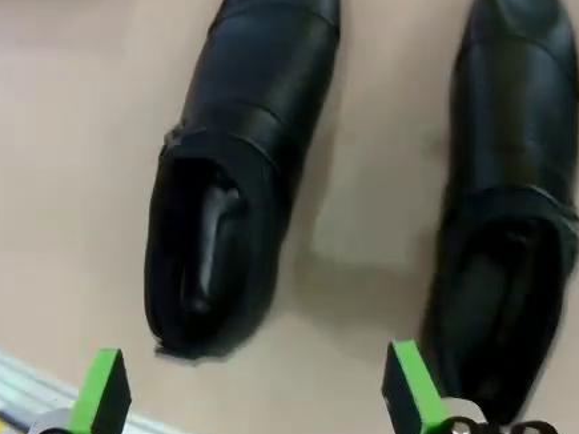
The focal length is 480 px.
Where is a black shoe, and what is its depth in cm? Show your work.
Location: (294, 9)
Edge pixels: (178, 124), (304, 158)
Size in the image = √((304 - 178)² + (158 - 124)²) = 131 px
True size ≈ 7.1 cm
Depth = focal length · true size / size in the image = 480 · 7.1 / 131 = 26.0 cm
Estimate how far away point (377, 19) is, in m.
0.292
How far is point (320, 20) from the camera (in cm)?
26.8
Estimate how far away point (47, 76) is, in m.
0.368
